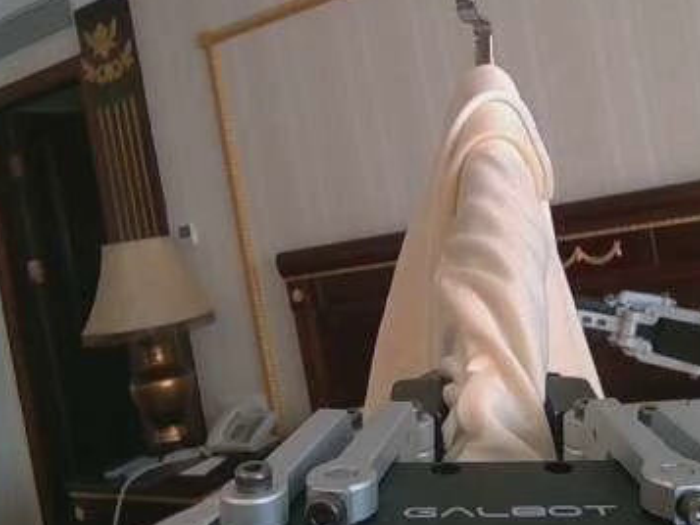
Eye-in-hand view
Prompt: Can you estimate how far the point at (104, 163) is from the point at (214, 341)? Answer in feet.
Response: 2.8

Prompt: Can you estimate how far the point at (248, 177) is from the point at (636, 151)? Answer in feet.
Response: 4.5

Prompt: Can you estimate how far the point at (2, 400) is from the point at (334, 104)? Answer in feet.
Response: 7.4

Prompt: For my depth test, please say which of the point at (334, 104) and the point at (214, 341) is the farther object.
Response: point at (214, 341)

